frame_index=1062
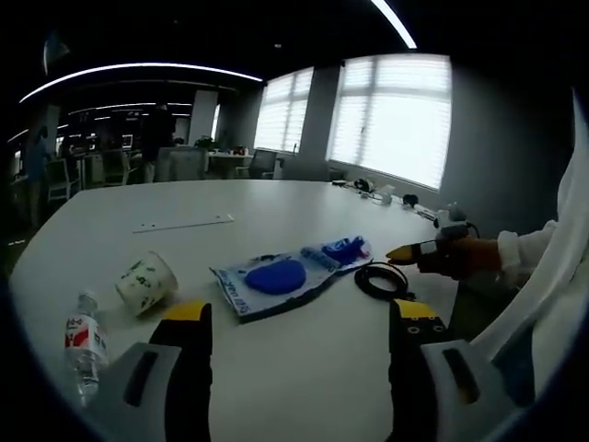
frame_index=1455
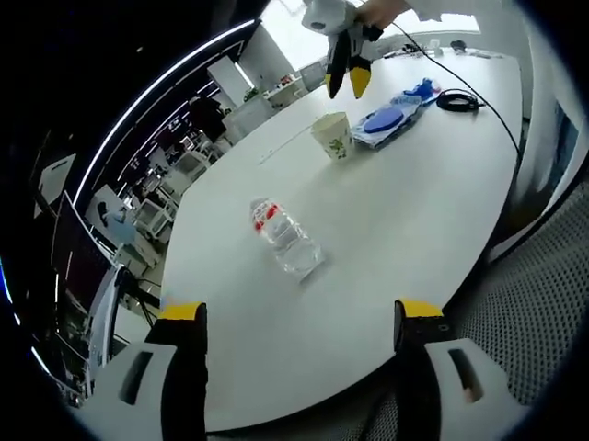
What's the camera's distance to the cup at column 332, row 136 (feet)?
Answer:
1 ft.
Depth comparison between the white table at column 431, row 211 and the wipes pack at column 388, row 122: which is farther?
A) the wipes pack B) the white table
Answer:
A) the wipes pack
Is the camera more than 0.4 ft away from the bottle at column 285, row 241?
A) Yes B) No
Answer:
A) Yes
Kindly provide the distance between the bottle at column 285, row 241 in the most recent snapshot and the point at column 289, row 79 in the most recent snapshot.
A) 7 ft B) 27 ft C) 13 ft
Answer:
C) 13 ft
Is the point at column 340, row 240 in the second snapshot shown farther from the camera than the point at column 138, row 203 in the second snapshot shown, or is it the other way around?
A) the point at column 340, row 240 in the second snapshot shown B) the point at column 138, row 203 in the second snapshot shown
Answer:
B) the point at column 138, row 203 in the second snapshot shown
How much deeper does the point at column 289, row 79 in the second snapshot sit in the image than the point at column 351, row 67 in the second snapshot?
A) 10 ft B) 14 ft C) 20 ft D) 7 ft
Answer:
A) 10 ft
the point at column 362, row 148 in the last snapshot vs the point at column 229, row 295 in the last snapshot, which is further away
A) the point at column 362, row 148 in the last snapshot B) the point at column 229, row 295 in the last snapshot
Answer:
A) the point at column 362, row 148 in the last snapshot
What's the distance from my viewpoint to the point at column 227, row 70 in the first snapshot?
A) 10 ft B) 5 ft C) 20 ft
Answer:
A) 10 ft
